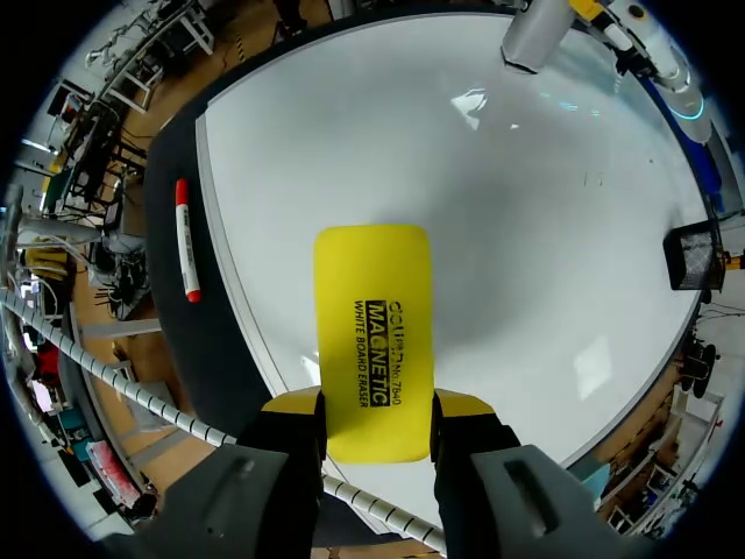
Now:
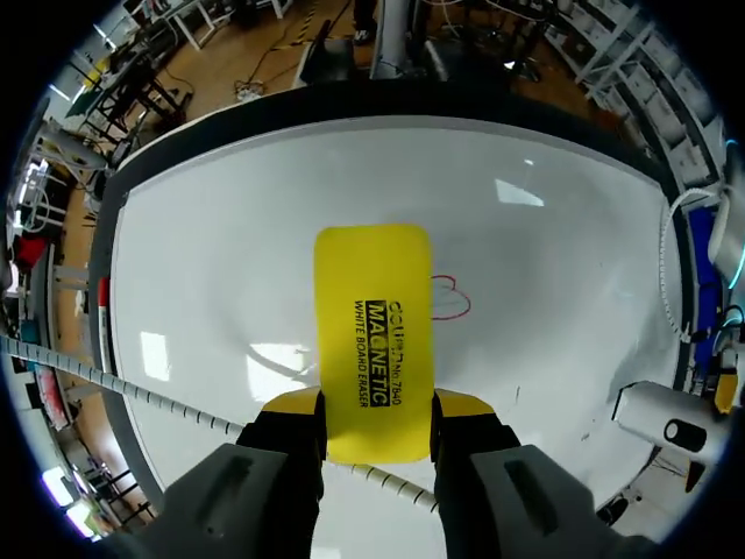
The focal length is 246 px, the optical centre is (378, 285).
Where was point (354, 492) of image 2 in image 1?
[571, 199]
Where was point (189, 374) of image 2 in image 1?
[373, 146]
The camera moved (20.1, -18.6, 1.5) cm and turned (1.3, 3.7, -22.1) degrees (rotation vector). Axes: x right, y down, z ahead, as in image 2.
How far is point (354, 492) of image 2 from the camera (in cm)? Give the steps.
Match in image 1: (571, 199)
Lens distortion: too large to triangulate
Depth ≈ 15.8 cm
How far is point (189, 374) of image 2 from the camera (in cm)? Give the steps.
Match in image 1: (373, 146)
Lens distortion: too large to triangulate
Depth ≈ 16.5 cm
